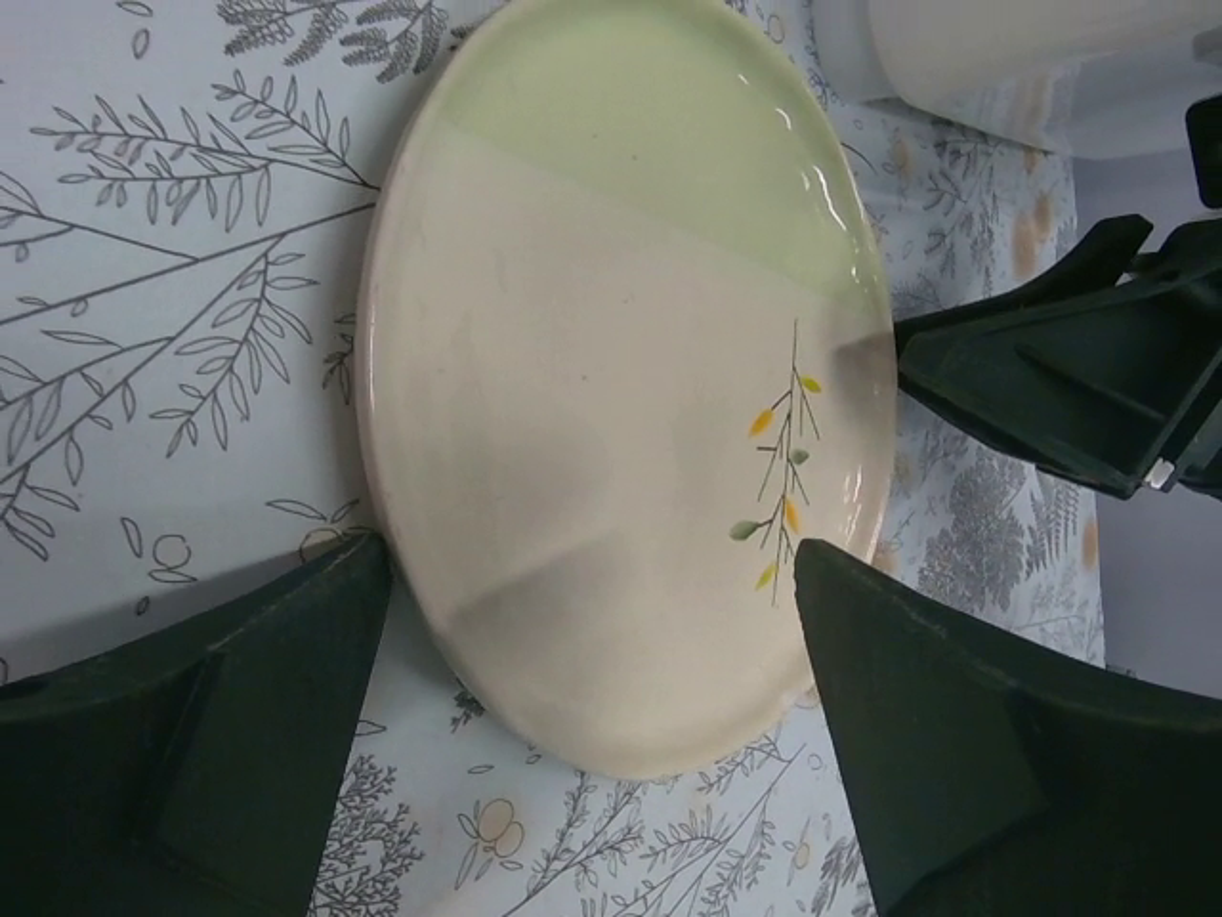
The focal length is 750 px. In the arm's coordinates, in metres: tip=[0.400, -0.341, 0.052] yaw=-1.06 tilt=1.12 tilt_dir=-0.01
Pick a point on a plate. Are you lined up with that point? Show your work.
Plate: at (611, 344)
Where the gripper would land if it went straight down: (504, 547)
Offset right in the picture ≈ 0.031 m
Offset up in the picture ≈ 0.050 m
Picture right, in the arm's axes = (cos(yaw), sin(yaw)) = (cos(-1.06), sin(-1.06)) = (0.489, -0.872)
Picture up, in the arm's axes = (-sin(yaw), cos(yaw)) = (0.872, 0.489)
Move = offset right · picture right + offset up · picture up = 0.031 · (0.489, -0.872) + 0.050 · (0.872, 0.489) = (0.059, -0.003) m
Goal = tip + move = (0.400, -0.341) + (0.059, -0.003) = (0.459, -0.344) m
Distance to move = √(0.059² + (-0.003)²) = 0.059 m
Lined up (within 0.02 m)? 0.059 ≥ 0.02, so no
